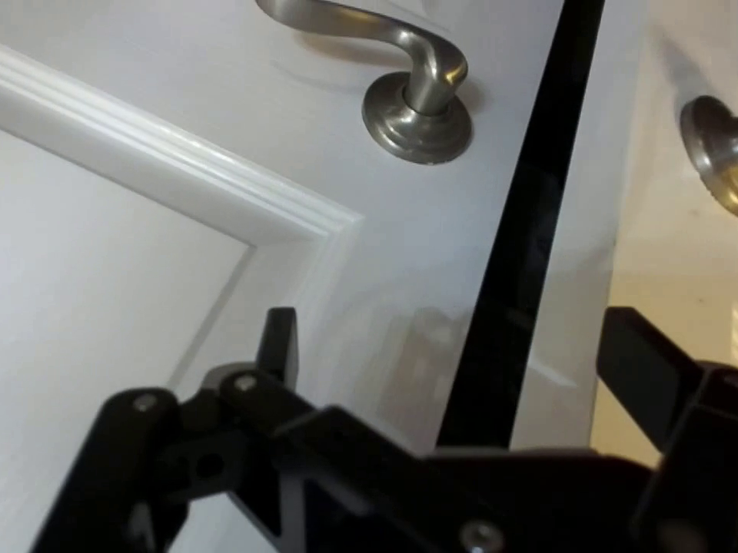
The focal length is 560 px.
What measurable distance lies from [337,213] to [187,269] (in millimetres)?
82

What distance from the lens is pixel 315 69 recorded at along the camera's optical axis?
0.34 metres

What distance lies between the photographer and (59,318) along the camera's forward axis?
0.753 ft

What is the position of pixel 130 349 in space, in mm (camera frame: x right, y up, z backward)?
(-99, -31, -231)

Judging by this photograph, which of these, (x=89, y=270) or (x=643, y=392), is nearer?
(x=643, y=392)

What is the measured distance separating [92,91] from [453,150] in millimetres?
198

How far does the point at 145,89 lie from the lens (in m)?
0.30

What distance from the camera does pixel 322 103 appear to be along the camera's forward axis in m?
0.33

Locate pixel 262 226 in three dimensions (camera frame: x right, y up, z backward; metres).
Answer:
(-0.054, 0.025, -0.282)

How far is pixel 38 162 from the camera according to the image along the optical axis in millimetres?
263

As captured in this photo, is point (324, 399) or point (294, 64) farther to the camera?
point (294, 64)

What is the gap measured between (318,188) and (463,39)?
176mm

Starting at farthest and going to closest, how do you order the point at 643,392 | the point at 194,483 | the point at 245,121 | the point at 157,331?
the point at 245,121
the point at 157,331
the point at 643,392
the point at 194,483

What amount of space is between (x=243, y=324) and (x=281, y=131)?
116 mm

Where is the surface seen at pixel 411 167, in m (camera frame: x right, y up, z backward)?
(0.024, 0.062, -0.320)

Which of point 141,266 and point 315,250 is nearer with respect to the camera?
point 141,266

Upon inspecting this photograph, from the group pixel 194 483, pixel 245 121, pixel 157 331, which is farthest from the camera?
pixel 245 121

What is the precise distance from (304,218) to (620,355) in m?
0.18

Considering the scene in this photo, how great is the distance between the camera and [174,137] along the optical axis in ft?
0.94

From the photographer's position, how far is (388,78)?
33.5 centimetres

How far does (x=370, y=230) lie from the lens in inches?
11.49

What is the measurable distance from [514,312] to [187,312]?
0.527 ft

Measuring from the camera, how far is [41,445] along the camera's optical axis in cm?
20.6
